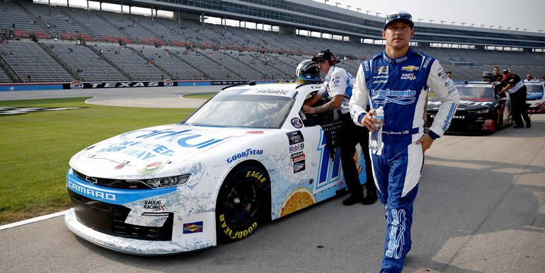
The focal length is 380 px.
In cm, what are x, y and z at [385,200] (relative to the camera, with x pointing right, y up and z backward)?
(87, -49, -292)

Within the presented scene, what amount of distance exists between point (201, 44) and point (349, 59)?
96.5ft

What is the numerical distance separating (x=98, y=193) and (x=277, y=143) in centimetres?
164

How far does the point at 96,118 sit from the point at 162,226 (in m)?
11.4

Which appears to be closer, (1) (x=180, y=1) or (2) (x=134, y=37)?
(2) (x=134, y=37)

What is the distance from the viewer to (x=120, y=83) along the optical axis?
32.3 metres

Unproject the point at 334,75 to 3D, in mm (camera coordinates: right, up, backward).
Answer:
(734, 718, -4441)

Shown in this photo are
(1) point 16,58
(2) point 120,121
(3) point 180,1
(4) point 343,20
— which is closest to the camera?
(2) point 120,121

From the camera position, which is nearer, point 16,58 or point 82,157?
point 82,157

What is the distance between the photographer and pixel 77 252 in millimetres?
3125

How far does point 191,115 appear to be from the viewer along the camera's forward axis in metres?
4.68

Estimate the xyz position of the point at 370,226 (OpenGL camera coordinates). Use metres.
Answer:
(0.99, -0.91, -3.79)

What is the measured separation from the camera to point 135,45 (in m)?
43.3

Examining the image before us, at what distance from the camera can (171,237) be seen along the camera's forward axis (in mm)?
2932

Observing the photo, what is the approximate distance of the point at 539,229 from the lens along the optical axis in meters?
3.70

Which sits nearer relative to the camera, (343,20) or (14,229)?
(14,229)

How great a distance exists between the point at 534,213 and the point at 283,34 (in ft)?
225

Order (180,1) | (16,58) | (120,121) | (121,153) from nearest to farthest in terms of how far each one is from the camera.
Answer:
(121,153)
(120,121)
(16,58)
(180,1)

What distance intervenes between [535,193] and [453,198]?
1.19 metres

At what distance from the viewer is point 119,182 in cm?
292

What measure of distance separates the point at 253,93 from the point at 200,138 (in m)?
1.27

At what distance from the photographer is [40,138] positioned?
8.55 metres

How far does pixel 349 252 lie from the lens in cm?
318
